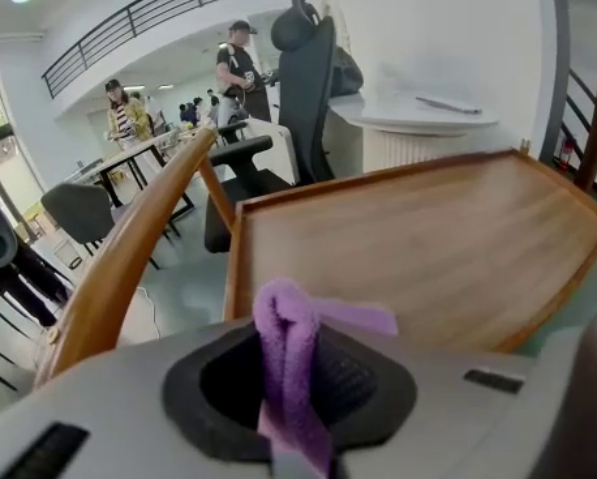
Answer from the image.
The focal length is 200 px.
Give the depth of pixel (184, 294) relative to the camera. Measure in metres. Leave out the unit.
0.942
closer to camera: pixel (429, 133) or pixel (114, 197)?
pixel (429, 133)
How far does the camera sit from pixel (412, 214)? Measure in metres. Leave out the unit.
0.219
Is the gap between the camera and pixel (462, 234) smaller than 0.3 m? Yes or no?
Yes.
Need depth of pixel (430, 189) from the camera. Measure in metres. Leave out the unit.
0.241
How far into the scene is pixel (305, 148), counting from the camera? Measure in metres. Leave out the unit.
0.628
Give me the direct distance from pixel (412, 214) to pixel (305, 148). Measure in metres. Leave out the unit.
0.510
